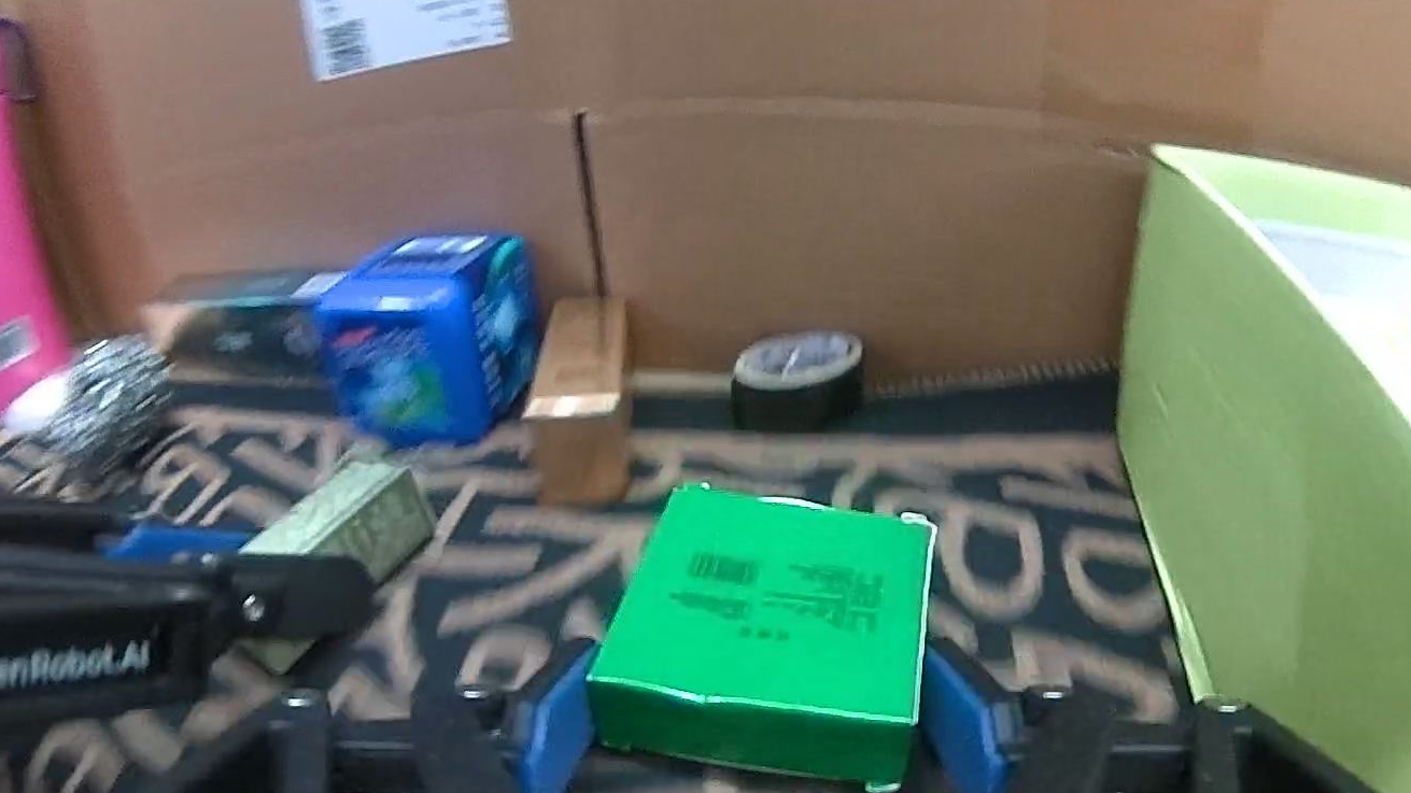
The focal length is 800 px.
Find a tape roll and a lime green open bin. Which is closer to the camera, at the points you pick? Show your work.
Tape roll: pixel (799, 377), depth ~ 24.2 cm
Lime green open bin: pixel (1348, 463), depth ~ 10.1 cm
Compare the depths: 10.1 < 24.2
Closer to the camera: lime green open bin
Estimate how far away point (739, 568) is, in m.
0.143
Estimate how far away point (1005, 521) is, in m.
0.207
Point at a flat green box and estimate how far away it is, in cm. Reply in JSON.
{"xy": [772, 629], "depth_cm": 13.1}
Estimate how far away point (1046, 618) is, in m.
0.177
